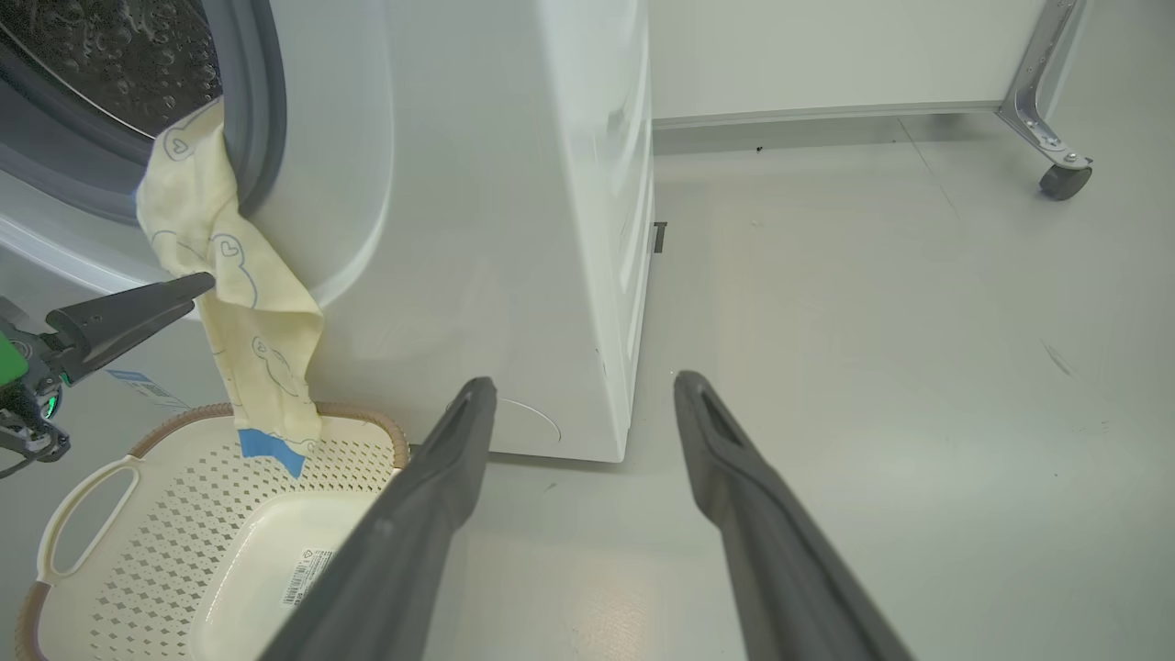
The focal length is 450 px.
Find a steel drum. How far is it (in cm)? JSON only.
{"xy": [119, 55], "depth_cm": 42.4}
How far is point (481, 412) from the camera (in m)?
0.094
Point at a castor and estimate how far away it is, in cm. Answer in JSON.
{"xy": [1066, 178], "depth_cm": 61.6}
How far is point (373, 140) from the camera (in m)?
0.231
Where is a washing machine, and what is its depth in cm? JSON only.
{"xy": [477, 183], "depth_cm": 22.4}
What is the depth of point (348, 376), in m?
0.401
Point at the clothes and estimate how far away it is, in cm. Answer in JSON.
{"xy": [248, 302], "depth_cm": 28.0}
